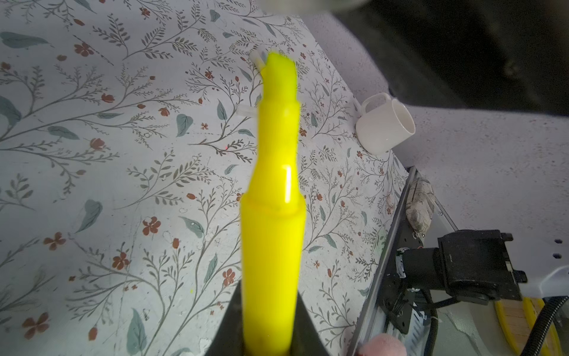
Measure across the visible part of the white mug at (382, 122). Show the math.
True span ≈ 12.9 cm
Endpoints: (370, 96), (394, 146)
Apparent span = √((394 - 370)² + (146 - 96)²) = 55 px
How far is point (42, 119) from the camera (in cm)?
18.0
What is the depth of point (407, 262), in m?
0.350
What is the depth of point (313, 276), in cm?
27.1
